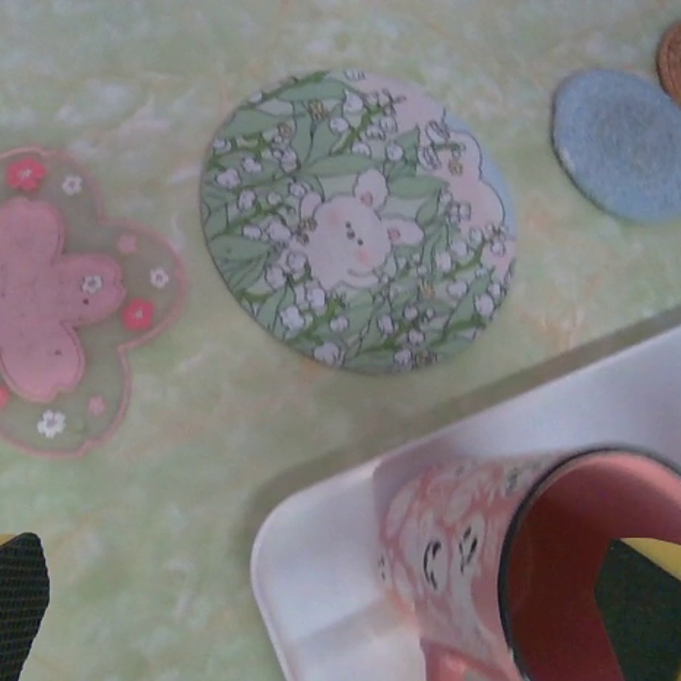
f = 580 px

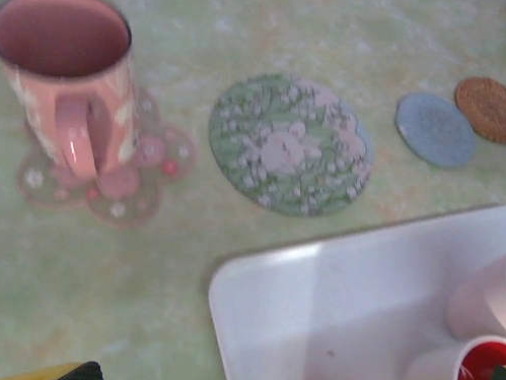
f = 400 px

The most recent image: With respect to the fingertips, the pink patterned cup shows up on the left side of the frame.
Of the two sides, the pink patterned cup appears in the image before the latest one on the right.
